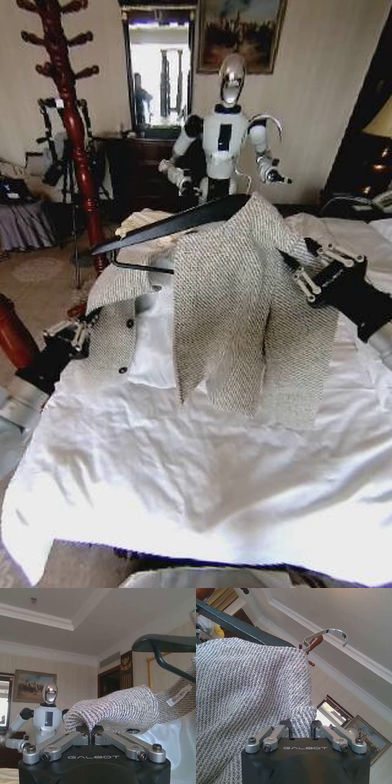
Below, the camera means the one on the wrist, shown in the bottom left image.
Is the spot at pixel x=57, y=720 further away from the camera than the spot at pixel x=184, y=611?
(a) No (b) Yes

a

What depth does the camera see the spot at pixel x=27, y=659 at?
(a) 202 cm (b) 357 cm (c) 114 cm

b

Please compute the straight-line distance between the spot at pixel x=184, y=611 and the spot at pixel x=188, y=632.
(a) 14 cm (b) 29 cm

b

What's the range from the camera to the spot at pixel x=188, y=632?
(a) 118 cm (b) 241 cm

b

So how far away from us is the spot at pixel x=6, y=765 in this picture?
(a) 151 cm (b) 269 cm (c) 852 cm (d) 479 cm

b

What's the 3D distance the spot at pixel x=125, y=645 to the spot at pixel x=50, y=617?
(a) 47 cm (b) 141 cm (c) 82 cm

b

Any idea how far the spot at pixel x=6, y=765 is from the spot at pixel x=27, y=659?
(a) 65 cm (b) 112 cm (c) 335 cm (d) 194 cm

d

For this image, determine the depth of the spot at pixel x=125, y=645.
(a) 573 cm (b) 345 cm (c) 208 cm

b

